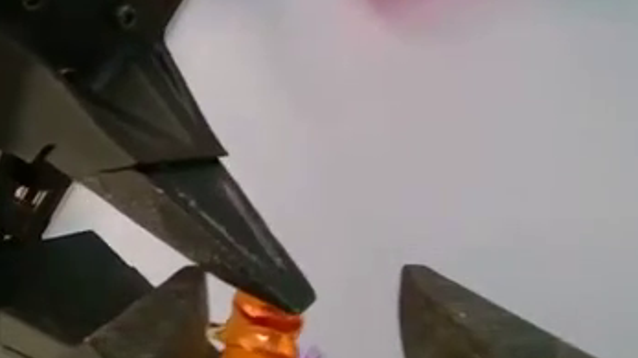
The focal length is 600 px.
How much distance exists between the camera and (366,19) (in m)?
0.41

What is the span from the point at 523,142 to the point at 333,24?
18.3cm

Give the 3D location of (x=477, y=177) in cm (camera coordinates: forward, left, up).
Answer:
(31.0, -7.8, 0.1)

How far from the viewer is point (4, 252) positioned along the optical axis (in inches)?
5.07

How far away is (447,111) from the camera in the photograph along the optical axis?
0.34 m

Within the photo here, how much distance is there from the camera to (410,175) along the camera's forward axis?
33.8 centimetres

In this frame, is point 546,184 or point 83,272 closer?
point 83,272

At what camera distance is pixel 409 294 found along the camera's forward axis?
9.8cm

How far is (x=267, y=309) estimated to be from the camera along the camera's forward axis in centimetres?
10.0

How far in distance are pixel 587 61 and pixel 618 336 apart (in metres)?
0.13

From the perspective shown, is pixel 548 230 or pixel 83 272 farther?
pixel 548 230

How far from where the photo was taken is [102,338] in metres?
0.07

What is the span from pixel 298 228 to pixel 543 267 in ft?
0.52

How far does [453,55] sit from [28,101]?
28.3cm

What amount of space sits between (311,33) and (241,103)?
80 mm

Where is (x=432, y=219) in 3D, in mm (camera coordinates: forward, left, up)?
(319, -58, -21)

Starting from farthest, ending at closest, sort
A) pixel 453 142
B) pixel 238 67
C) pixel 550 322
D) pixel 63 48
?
pixel 238 67
pixel 453 142
pixel 550 322
pixel 63 48

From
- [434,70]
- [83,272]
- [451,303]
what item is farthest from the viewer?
[434,70]

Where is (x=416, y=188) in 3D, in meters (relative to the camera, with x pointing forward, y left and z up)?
(0.332, -0.052, -0.005)

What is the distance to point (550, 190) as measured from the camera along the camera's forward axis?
282 mm

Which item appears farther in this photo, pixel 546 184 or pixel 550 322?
pixel 546 184

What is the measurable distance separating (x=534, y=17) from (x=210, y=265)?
10.69 inches

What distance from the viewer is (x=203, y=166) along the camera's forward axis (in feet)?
0.38
